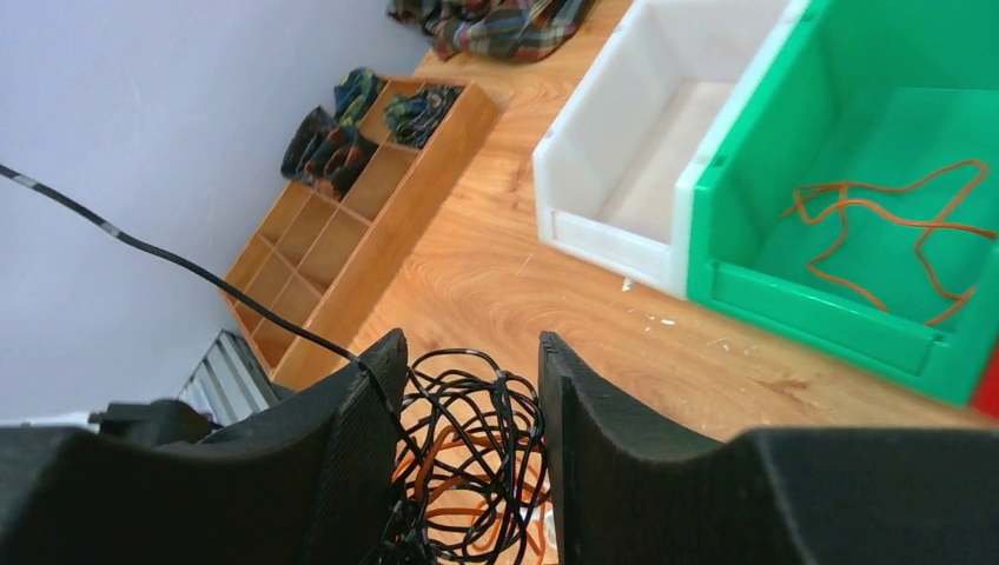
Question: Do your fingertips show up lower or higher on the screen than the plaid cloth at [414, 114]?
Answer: lower

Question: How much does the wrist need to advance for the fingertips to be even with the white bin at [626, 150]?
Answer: 23.5 cm

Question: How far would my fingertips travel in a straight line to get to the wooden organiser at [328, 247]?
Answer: 43.9 cm

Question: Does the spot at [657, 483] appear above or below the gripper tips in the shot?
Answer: below

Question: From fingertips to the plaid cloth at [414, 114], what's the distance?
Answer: 41.3 cm

